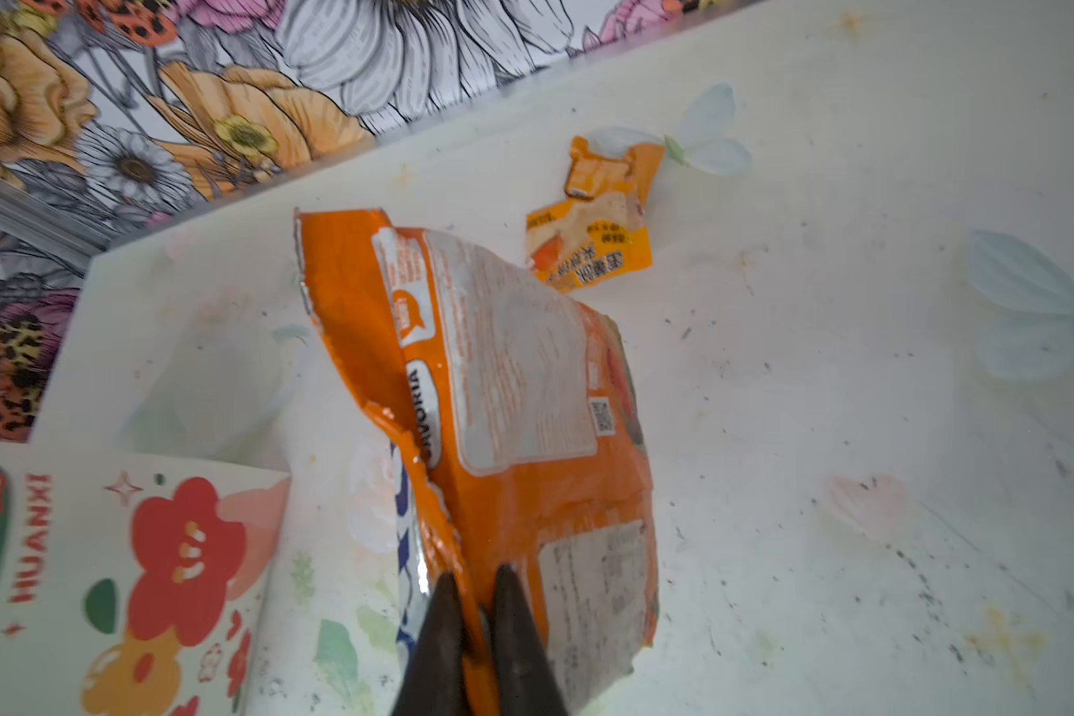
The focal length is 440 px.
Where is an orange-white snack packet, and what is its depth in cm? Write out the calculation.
Pixel: (443, 328)
Endpoints: (426, 230), (611, 681)
Apparent size = sqrt((611 - 426)^2 + (681 - 230)^2) = 487 px
Actual size: about 11.2 cm
Distance from the camera = focal length * actual size / apparent size = 440 * 11.2 / 487 = 10.1 cm
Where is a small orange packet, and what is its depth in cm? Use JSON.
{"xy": [588, 241], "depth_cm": 30.1}
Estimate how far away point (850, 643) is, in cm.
21.5
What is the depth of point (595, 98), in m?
0.390
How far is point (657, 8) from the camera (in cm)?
40.6
